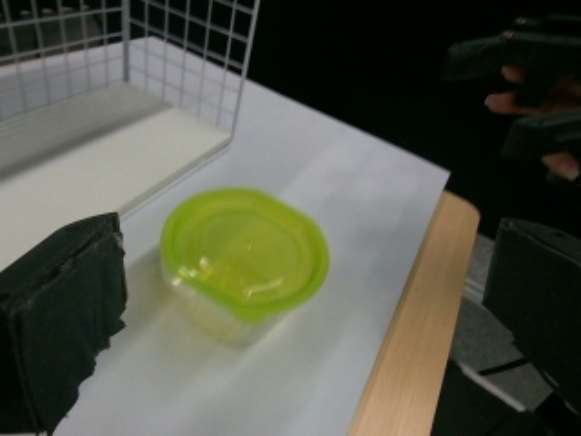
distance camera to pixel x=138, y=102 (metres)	0.432
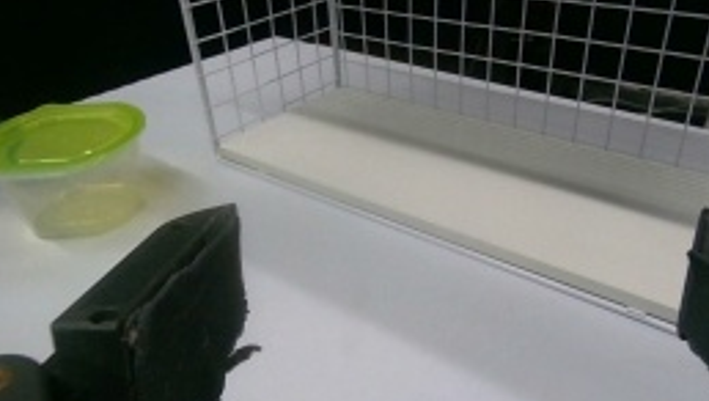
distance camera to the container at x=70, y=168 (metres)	0.370
